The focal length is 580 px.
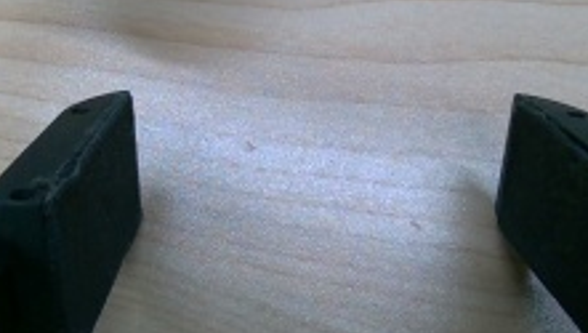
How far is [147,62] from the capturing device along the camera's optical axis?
118 mm

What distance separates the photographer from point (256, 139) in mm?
112

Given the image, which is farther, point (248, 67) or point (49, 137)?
point (248, 67)

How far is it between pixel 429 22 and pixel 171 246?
0.072 m

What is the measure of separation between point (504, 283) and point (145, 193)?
0.066 meters

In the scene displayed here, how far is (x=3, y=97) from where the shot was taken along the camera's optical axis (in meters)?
0.114

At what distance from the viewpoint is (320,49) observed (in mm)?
121

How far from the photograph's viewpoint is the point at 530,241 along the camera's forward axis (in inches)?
3.38

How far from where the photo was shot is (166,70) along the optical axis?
11.8 cm

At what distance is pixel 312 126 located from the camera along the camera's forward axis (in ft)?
0.373

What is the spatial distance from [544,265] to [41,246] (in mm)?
65

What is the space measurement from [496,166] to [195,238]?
5.8 cm

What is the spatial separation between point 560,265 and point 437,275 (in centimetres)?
2.8

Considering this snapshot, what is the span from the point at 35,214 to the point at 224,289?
4.5 cm

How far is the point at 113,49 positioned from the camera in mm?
119

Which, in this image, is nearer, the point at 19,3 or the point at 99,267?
the point at 99,267

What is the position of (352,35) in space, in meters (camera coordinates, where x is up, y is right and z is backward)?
(0.028, 0.012, -0.123)

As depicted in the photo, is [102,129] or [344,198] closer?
[102,129]

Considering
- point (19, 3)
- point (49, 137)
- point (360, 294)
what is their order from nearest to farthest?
point (49, 137)
point (360, 294)
point (19, 3)

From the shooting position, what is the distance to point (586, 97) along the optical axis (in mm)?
119

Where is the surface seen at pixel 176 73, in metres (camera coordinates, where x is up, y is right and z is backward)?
(0.019, -0.024, -0.117)

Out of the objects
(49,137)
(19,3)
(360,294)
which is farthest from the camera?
(19,3)

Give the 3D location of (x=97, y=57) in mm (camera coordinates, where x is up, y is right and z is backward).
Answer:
(23, -41, -118)
